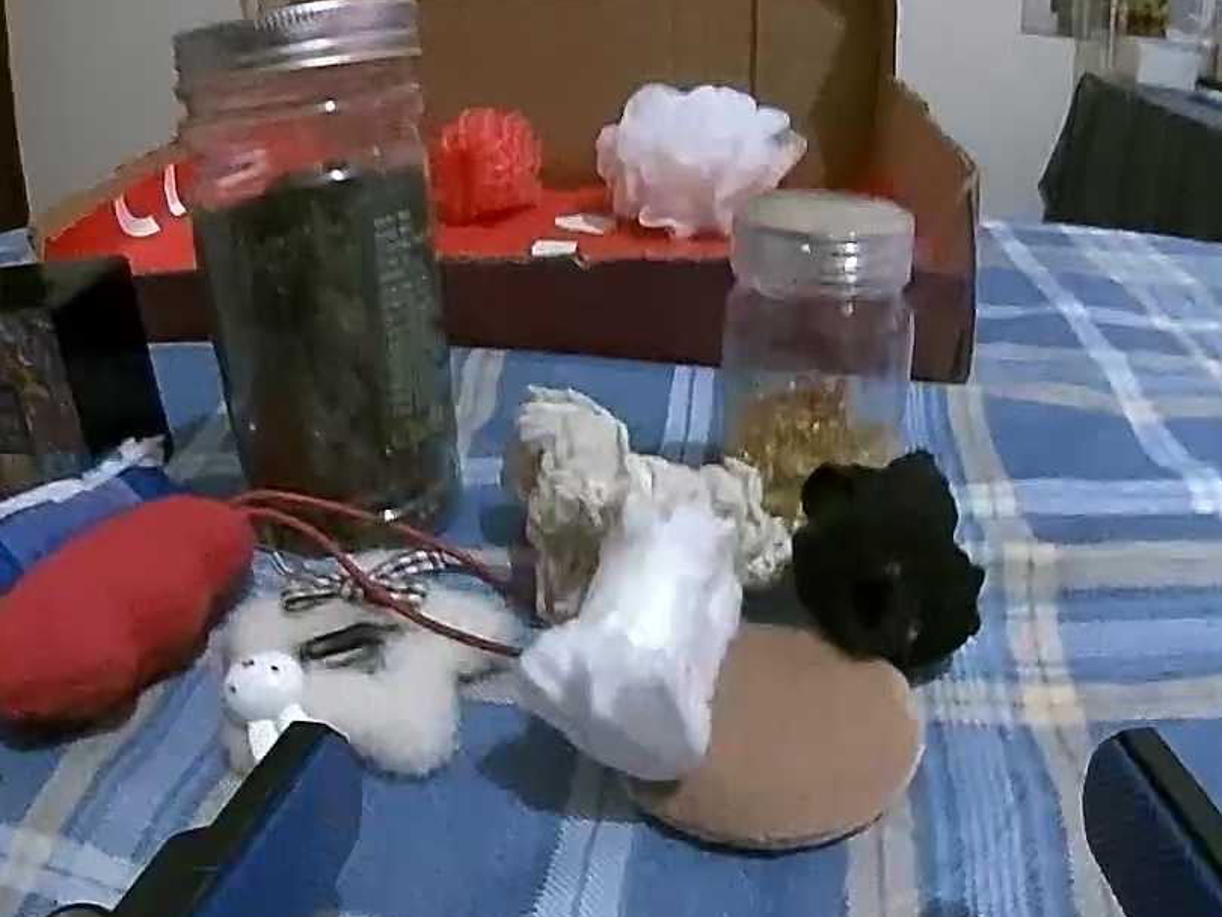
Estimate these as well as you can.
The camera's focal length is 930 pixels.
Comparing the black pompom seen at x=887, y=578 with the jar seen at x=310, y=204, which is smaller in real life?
black pompom
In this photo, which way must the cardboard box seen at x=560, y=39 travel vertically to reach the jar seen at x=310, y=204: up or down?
down
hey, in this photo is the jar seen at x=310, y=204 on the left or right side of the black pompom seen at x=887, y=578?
left
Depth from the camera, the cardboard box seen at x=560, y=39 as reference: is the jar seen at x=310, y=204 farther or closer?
closer
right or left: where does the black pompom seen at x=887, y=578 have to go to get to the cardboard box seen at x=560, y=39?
left
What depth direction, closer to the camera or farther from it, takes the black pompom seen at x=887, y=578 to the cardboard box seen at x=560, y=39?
farther
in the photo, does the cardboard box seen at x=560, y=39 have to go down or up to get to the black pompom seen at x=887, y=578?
down
